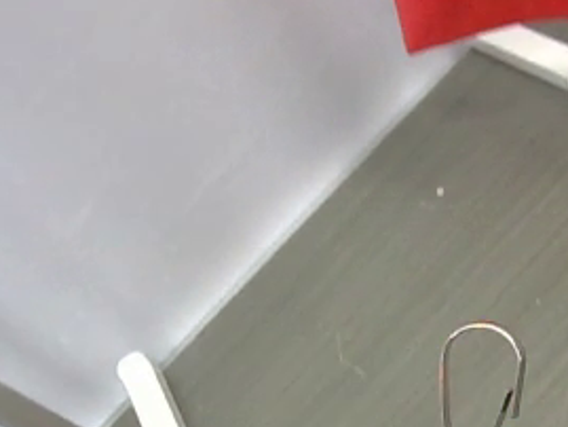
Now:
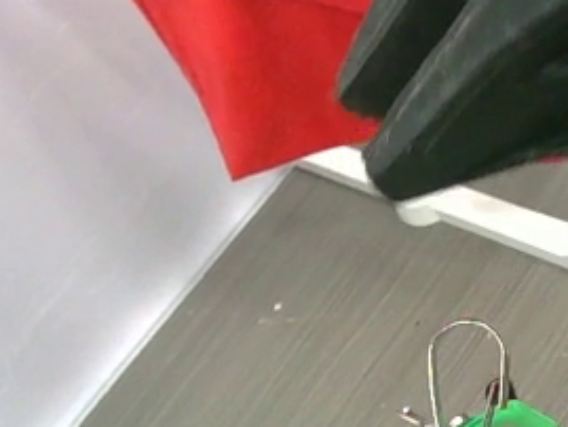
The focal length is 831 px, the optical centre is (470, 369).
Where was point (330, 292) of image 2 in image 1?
[495, 181]
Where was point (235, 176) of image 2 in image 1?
[411, 49]
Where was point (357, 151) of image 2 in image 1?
[541, 34]
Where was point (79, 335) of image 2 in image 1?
[246, 202]
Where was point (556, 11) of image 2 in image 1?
moved
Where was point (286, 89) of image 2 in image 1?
out of view
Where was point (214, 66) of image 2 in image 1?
out of view
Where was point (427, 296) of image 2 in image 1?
out of view
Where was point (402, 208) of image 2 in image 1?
out of view
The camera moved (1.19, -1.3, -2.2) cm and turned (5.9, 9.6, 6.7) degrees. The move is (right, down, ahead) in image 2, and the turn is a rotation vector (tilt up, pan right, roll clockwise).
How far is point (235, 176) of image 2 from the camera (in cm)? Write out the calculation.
In image 1: (411, 49)
Lens distortion: small
Corrected for the turn = (411, 49) rotated by (-5.9, -9.6, -6.7) degrees = (240, 153)
Shift in y = 153 − 176 = -23 px
Pixels from centre = 153 − 369 = -216 px
Depth = (focal length × move down − pixels from centre × move ahead) / shift = (831 × (-1.3) − (-216) × (-2.2)) / (-23) = (-1080.3 − 475.2) / (-23) = -1555.5 / (-23) = 67.6 cm
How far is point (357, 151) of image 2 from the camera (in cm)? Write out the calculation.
In image 1: (541, 34)
Lens distortion: small
Corrected for the turn = (541, 34) rotated by (-5.9, -9.6, -6.7) degrees = (368, 131)
Shift in y = 131 − 151 = -20 px
Pixels from centre = 131 − 369 = -238 px
Depth = (focal length × move down − pixels from centre × move ahead) / shift = (831 × (-1.3) − (-238) × (-2.2)) / (-20) = (-1080.3 − 523.6) / (-20) = -1603.9 / (-20) = 80.2 cm
